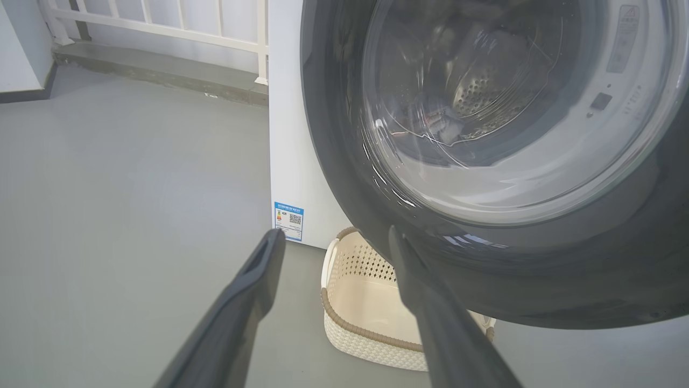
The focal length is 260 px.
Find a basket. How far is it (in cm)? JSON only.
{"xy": [366, 302], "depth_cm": 54.6}
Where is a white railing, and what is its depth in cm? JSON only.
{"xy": [161, 26], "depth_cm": 107.1}
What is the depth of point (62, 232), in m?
0.547
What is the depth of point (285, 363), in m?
0.429
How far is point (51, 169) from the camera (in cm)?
69.1
